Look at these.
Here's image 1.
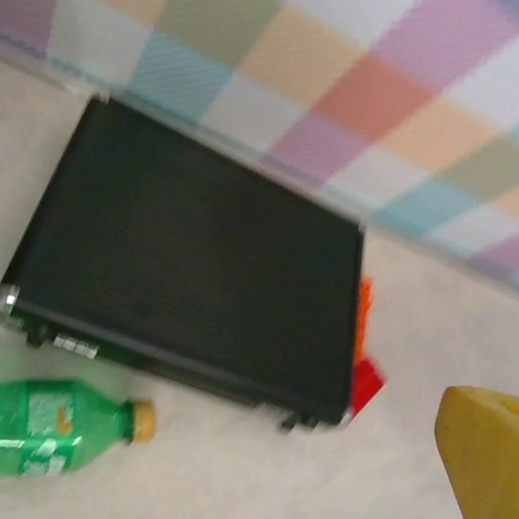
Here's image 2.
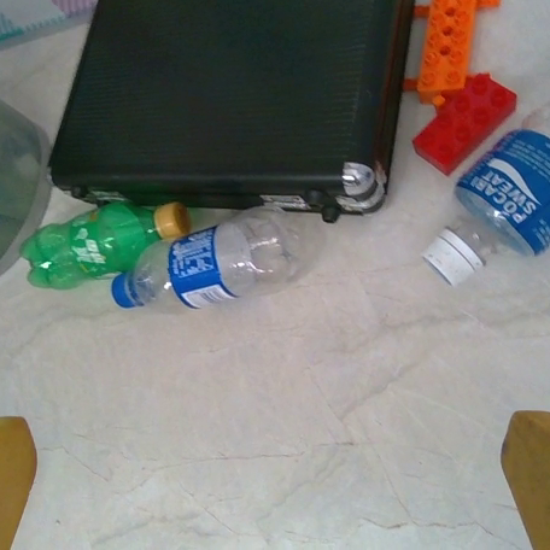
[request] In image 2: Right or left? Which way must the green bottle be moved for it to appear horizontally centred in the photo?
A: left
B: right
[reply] B
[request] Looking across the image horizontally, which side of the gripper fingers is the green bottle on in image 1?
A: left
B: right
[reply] A
